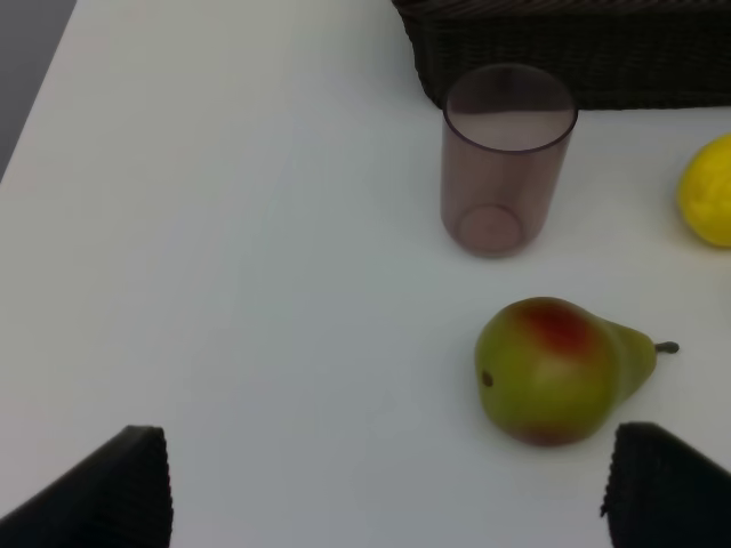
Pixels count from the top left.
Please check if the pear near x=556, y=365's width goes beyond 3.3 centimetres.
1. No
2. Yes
2. Yes
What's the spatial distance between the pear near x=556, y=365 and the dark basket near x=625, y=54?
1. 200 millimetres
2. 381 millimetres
1. 200 millimetres
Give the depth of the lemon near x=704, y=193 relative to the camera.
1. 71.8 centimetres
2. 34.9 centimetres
2. 34.9 centimetres
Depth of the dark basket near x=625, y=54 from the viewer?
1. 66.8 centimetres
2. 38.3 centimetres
2. 38.3 centimetres
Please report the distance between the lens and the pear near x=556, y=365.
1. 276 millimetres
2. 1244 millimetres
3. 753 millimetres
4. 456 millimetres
1. 276 millimetres
